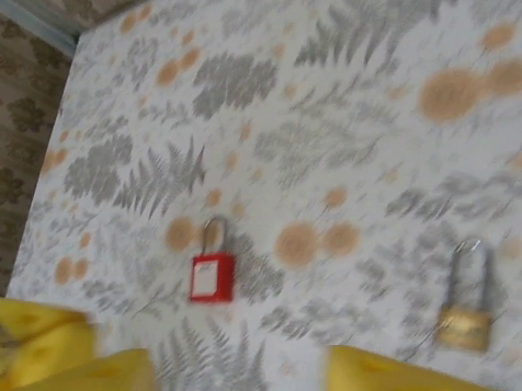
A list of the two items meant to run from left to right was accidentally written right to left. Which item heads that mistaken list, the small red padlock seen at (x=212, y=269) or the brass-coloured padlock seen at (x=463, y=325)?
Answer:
the brass-coloured padlock
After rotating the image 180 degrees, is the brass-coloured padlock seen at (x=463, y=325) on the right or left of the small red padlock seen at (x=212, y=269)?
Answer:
left
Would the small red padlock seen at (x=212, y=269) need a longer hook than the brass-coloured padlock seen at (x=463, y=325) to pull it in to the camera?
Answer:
yes
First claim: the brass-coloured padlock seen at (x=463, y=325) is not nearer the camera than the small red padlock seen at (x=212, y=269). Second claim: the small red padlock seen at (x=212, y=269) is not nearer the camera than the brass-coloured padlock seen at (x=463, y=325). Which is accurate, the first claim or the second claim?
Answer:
the second claim
